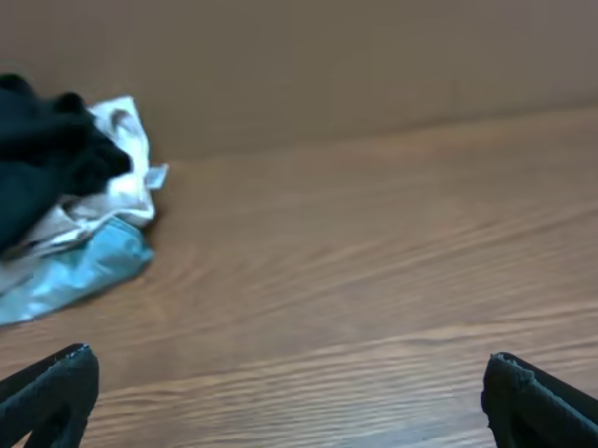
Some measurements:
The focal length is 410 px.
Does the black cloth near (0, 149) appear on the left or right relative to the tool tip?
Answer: left
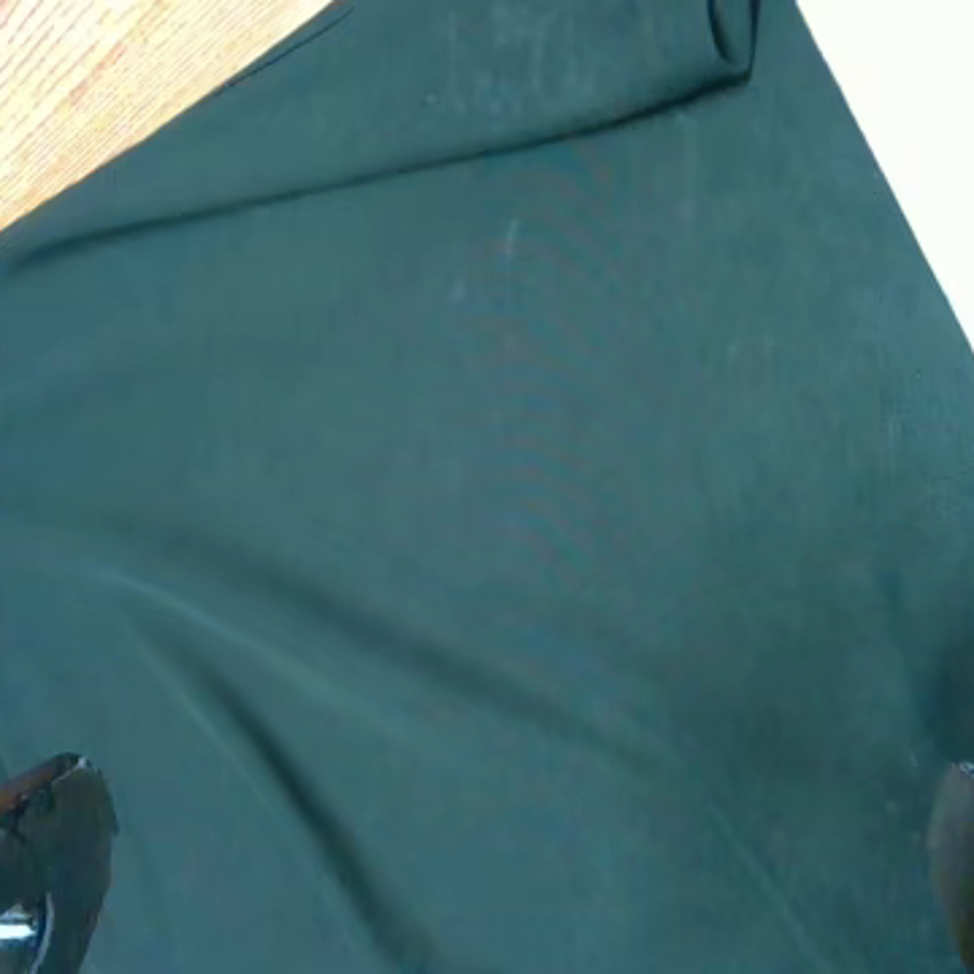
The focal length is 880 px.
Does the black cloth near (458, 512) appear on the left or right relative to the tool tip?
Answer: left
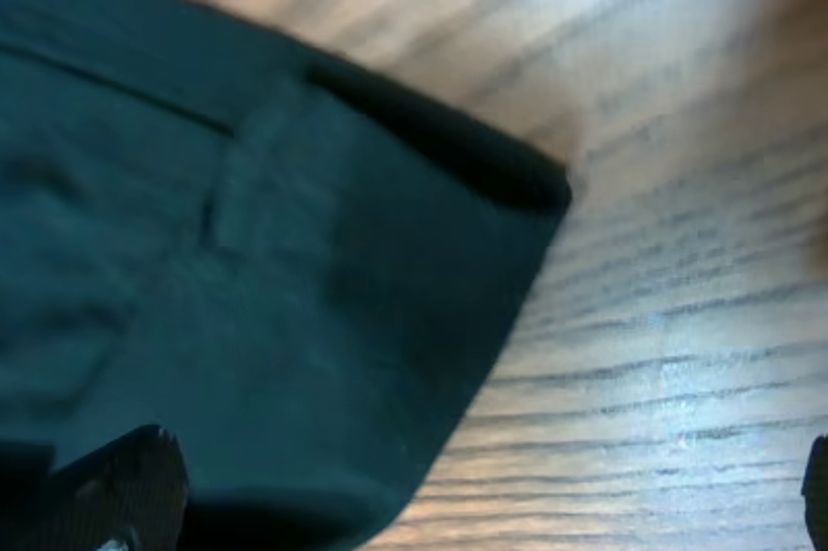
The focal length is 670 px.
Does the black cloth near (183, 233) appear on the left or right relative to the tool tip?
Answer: left
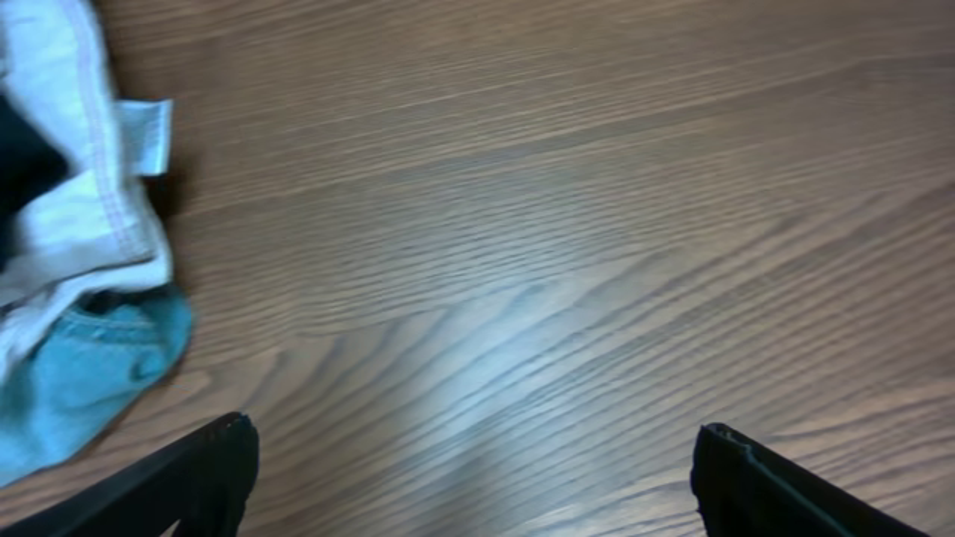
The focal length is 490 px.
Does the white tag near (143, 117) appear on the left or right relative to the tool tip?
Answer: left
